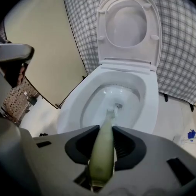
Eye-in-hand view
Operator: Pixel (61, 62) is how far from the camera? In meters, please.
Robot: 0.715
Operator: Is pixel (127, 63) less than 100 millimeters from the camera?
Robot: No.
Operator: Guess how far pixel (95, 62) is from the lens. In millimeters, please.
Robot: 814
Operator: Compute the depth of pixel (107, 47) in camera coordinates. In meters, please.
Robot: 0.292
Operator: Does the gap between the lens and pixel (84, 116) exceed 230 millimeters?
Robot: Yes.
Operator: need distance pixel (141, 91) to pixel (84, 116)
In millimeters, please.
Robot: 321
